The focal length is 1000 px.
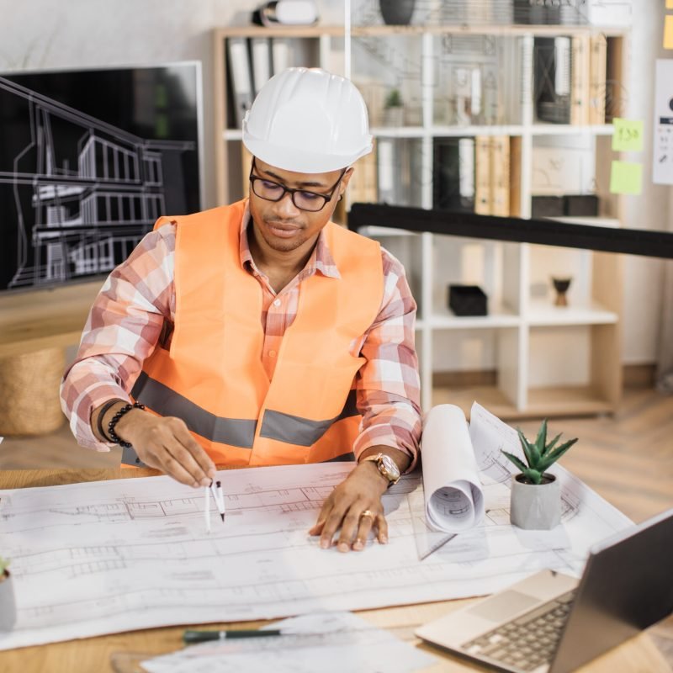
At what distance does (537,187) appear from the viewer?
3.30 meters

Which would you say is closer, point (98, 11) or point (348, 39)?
point (348, 39)

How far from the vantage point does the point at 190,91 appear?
3.80 metres

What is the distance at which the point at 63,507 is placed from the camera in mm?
1418

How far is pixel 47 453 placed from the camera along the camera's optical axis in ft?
12.1

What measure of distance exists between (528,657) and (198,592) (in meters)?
0.39

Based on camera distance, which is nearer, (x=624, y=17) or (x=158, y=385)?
(x=158, y=385)

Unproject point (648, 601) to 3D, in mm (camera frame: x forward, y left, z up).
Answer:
(1100, -343, -292)

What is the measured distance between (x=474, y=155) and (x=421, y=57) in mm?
400

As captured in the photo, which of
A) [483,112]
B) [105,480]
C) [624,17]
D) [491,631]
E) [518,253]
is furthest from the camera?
[518,253]

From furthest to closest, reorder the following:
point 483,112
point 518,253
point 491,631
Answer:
point 518,253, point 483,112, point 491,631

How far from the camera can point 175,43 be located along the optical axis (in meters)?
4.16

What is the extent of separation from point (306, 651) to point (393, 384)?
71cm

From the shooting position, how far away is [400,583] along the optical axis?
120 centimetres

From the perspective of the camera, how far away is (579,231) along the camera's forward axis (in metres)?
2.82

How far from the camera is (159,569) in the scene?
4.03ft

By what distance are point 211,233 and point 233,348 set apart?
0.21 metres

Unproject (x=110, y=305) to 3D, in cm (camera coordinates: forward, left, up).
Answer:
(167, 38, 5)

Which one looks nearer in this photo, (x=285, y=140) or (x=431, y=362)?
(x=285, y=140)

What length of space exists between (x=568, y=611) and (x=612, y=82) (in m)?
2.22

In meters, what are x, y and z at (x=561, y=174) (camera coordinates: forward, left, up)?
(3.21, -0.72, 0.52)

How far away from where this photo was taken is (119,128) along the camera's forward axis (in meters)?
3.68

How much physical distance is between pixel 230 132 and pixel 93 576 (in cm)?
304
